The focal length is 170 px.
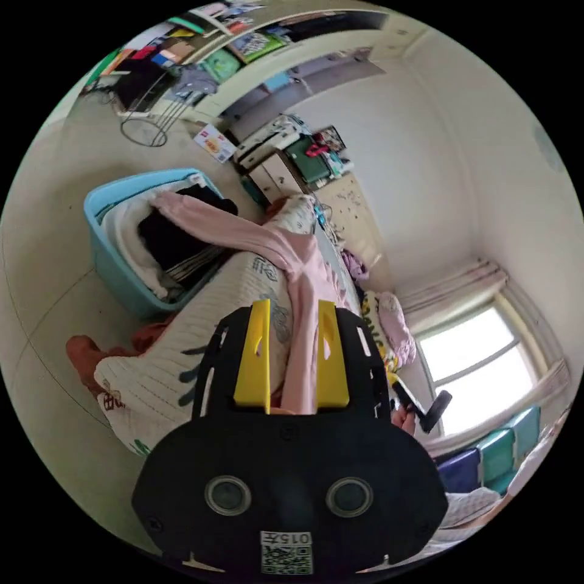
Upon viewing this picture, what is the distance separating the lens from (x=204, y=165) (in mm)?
1079

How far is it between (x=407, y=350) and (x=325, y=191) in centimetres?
212.3

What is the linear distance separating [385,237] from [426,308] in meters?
1.232

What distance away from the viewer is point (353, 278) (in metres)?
2.317

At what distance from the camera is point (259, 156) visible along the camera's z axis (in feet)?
4.661

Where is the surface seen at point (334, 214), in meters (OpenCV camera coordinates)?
(0.525, -1.108, 2.080)

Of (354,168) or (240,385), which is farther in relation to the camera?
(354,168)

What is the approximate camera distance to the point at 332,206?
80.09 inches

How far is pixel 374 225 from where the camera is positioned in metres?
2.199

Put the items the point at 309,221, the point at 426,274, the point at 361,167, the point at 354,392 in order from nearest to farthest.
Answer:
the point at 354,392 < the point at 309,221 < the point at 361,167 < the point at 426,274

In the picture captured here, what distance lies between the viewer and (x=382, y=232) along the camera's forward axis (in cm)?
225.0

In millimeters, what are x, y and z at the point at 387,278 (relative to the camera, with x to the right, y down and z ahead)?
(1589, -331, 2653)

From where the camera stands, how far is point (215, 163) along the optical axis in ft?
4.043

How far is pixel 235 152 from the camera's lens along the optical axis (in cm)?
135.5

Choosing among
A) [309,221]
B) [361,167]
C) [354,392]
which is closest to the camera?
[354,392]

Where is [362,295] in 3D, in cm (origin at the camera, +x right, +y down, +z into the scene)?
(93.1, -3.3, 224.6)

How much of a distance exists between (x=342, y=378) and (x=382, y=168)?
2.674 meters

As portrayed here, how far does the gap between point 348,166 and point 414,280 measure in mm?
2177

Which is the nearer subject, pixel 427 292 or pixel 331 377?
pixel 331 377

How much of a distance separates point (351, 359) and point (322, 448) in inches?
1.75

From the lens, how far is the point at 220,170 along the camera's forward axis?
128.0 centimetres

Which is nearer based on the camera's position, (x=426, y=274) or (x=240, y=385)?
(x=240, y=385)

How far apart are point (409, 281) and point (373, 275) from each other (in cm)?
78.0
